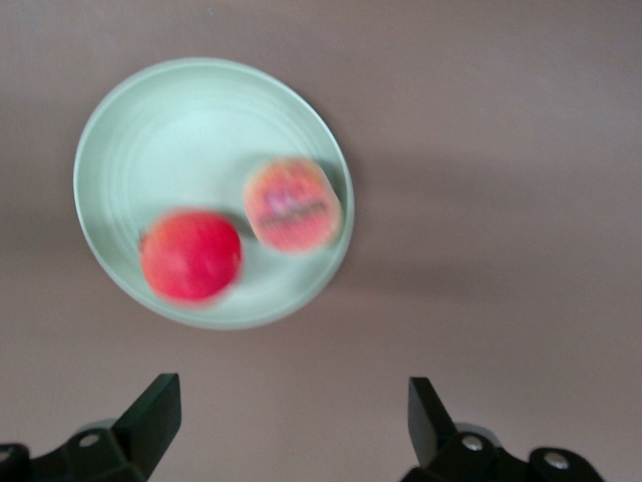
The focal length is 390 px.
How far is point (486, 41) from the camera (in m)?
0.312
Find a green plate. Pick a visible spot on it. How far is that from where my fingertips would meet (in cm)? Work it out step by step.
Where the fingertips would meet: pixel (298, 384), depth ≈ 16.4 cm
Green plate: pixel (177, 138), depth ≈ 32.3 cm
Forward = object depth - fingertip depth = 32.3 - 16.4 = 15.9 cm
Right of the fingertips ≈ -11.2 cm
Down from the fingertips ≈ -14.7 cm
Straight-line distance = sqrt(forward^2 + right^2 + down^2) = sqrt(15.9^2 + (-11.2)^2 + (-14.7)^2) = 24.4 cm
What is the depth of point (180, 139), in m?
0.324
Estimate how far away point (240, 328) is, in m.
0.391
